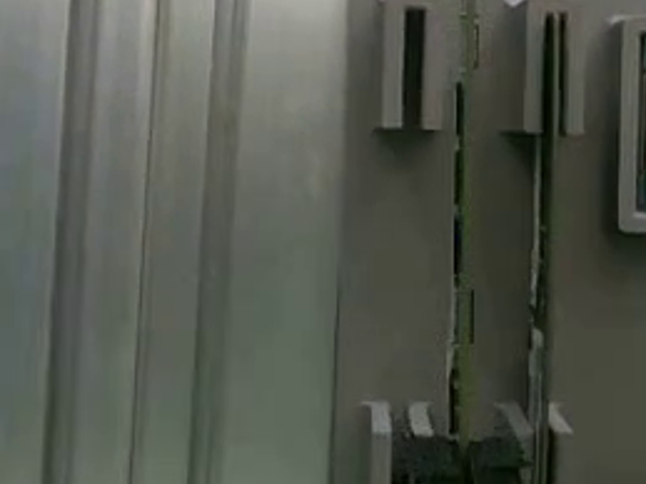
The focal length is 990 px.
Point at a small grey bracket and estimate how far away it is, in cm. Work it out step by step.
Pixel: (417, 26)
Endpoints: (380, 61), (447, 61)
Apparent size = 447 - 380 = 67 px
True size ≈ 1.7 cm
Depth = focal length * true size / apparent size = 990 * 1.7 / 67 = 25.1 cm
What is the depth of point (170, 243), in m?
0.27
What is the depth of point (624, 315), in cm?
27.0
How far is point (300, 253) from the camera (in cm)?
27.1
